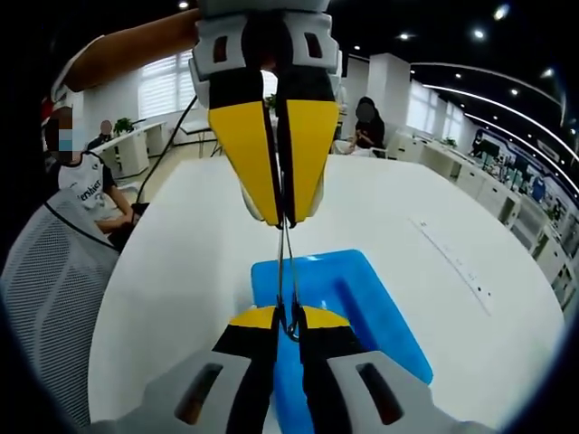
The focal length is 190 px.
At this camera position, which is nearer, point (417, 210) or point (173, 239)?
point (173, 239)

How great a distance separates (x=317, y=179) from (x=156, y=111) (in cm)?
497.3

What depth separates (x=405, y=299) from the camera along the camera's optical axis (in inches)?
8.10

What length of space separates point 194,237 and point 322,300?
21.5 cm

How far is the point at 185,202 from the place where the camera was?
1.194ft

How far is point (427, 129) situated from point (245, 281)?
5.826 metres

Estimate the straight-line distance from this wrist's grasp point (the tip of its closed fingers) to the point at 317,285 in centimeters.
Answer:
9.6

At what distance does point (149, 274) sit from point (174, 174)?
39.3cm

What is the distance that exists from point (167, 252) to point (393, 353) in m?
0.314

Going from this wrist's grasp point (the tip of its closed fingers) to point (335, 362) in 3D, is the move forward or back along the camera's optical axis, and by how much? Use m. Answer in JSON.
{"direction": "back", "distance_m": 0.073}

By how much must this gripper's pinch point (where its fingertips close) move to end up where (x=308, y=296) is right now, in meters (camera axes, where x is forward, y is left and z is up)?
(0.083, -0.015, -0.025)

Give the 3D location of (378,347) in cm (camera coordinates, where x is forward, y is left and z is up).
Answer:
(14.9, -8.9, -12.9)

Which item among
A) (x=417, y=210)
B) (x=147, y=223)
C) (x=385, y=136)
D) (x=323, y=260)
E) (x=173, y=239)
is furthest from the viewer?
(x=385, y=136)

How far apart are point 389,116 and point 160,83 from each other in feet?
17.223

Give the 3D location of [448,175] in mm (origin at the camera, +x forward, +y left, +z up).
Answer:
(2404, -2686, 779)

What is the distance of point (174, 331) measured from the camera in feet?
0.496

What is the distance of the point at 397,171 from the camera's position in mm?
660

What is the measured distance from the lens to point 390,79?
2876 mm

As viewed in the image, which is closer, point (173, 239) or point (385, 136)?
point (173, 239)

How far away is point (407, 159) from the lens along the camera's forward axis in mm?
2686

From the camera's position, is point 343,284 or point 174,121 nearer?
point 343,284

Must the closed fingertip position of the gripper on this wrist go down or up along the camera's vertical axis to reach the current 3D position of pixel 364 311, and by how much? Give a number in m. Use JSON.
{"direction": "down", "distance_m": 0.038}

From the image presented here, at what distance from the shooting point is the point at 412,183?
0.566 m

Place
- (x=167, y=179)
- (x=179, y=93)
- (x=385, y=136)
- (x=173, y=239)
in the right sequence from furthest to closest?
1. (x=179, y=93)
2. (x=385, y=136)
3. (x=167, y=179)
4. (x=173, y=239)

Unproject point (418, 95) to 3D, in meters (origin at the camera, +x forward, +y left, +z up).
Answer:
(3.266, -3.219, 3.204)

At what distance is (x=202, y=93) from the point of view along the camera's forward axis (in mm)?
63

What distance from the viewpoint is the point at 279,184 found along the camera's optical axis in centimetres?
6.6
